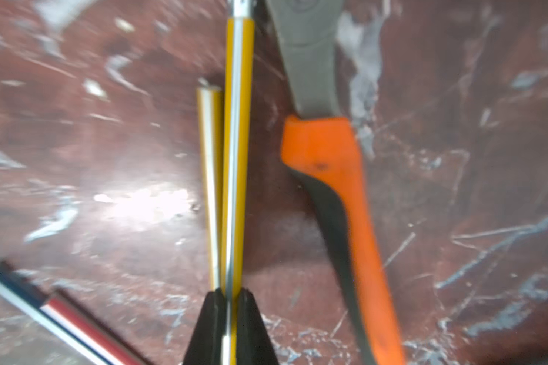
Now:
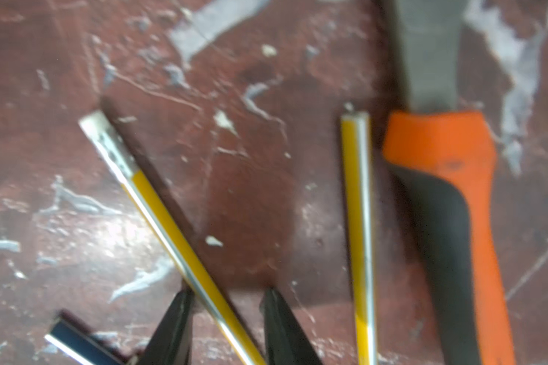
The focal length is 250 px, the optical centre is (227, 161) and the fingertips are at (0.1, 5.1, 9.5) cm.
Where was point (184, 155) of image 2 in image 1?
[65, 119]
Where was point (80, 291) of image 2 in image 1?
[0, 233]
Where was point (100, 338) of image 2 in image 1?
[23, 276]
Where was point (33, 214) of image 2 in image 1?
out of view
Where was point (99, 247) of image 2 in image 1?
[10, 196]
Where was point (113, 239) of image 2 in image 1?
[20, 190]
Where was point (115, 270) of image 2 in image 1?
[26, 217]
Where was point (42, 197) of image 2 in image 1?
out of view
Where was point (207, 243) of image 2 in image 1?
[98, 200]
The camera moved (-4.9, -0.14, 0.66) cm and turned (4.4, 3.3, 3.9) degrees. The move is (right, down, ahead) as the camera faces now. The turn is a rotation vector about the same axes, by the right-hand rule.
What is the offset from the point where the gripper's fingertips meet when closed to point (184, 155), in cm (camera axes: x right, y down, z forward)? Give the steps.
Same point in image 1: (65, 119)
Lens distortion: small
With the camera's turn undone = (65, 119) rotated by (-4.4, -3.3, -3.9) degrees = (43, 149)
Shift in x = 43 - 184 = -141 px
Pixels from centre = 43 - 227 = -184 px
Depth = (focal length · move right - pixels from centre · move ahead) / shift = (250 · (-4.9) - (-184) · 0.66) / (-141) = (-1225 - (-121.44)) / (-141) = -1103.56 / (-141) = 7.8 cm
Right of the camera = (x - centre x) · depth / focal length = (184 - 227) · 7.8 / 250 = -1.3 cm
Down from the camera = (y - centre y) · depth / focal length = (155 - 161) · 7.8 / 250 = -0.2 cm
From the fingertips = (right, down, depth) - fingertips = (-1.3, -0.2, 7.8) - (0.1, 5.1, 9.5) = (-1.4, -5.3, -1.7) cm
Between the fingers? no
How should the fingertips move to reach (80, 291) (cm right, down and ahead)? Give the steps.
Same point in image 1: (0, 233)
Lens distortion: small
With the camera's turn undone = (0, 233) rotated by (-4.4, -3.3, -3.9) degrees = (-28, 276)
Shift in x = -28 - 80 = -108 px
Pixels from centre = -28 - 227 = -255 px
Depth = (focal length · move right - pixels from centre · move ahead) / shift = (250 · (-4.9) - (-255) · 0.66) / (-108) = (-1225 - (-168.3)) / (-108) = -1056.7 / (-108) = 9.8 cm
Right of the camera ≈ -5.7 cm
Down from the camera ≈ 4.7 cm
From the fingertips = (right, down, depth) - fingertips = (-5.7, 4.7, 9.8) - (0.1, 5.1, 9.5) = (-5.8, -0.4, 0.3) cm
Between the fingers? no
